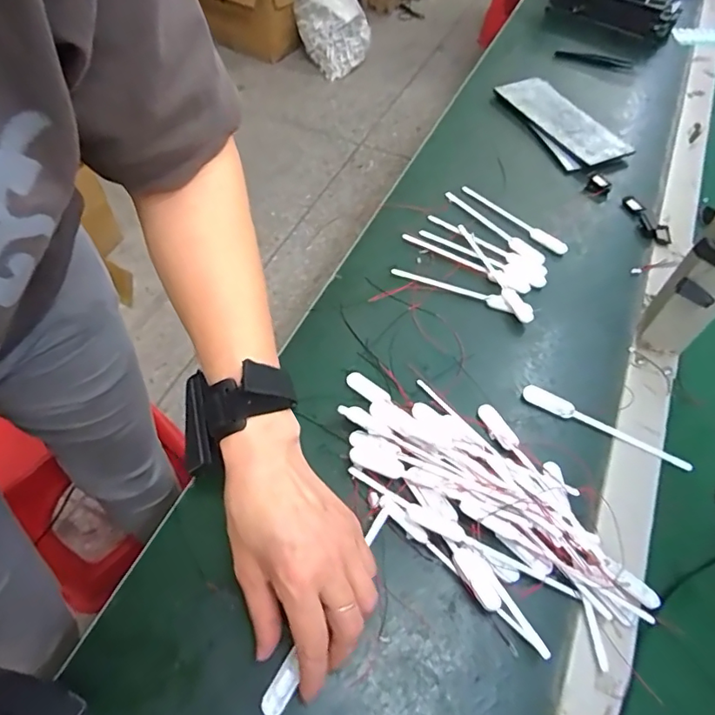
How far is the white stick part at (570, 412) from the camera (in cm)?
44.8
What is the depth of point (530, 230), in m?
0.59
